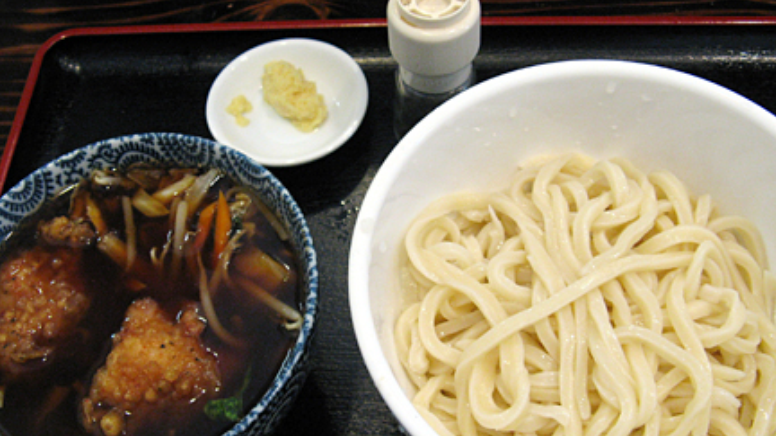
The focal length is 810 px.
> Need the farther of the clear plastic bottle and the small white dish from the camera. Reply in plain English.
The small white dish.
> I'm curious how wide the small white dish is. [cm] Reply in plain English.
Approximately 8.6 centimetres.
